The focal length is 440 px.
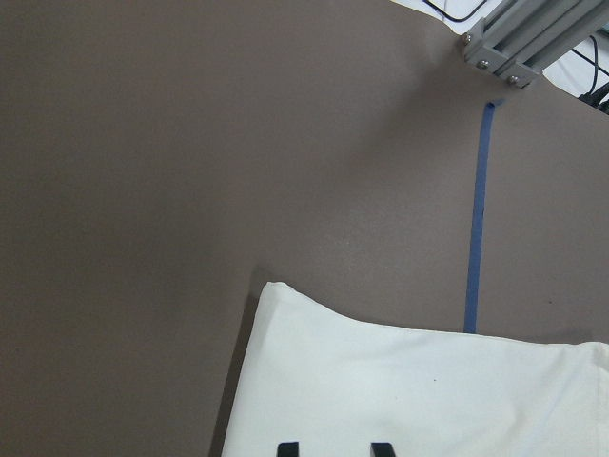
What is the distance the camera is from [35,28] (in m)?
0.268

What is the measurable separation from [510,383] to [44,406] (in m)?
0.290

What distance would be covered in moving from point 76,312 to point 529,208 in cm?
34.0

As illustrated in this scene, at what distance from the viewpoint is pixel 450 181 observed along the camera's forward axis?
346mm

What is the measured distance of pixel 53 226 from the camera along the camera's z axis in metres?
0.240

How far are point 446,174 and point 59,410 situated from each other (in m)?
0.297

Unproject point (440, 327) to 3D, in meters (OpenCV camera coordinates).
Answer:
(0.093, 0.067, 0.305)

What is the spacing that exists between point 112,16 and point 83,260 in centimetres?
16.3

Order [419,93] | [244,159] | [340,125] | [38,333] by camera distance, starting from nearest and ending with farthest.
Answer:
[38,333], [244,159], [340,125], [419,93]

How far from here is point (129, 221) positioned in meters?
0.255

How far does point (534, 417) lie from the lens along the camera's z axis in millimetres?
311

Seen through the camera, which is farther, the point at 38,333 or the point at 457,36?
the point at 457,36

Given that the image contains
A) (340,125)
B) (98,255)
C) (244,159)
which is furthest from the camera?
(340,125)

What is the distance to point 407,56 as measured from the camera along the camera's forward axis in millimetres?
368

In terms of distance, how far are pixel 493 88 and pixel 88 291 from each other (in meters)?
0.359

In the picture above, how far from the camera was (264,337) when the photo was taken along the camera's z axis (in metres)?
0.262

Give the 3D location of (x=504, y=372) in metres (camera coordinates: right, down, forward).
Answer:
(0.141, 0.100, 0.313)

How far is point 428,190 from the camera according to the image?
0.336m

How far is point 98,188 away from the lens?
0.254m

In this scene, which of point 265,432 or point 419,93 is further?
point 419,93

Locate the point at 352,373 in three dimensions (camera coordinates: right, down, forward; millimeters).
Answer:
(29, 88, 274)

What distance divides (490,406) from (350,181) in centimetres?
18.1

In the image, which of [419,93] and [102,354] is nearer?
[102,354]
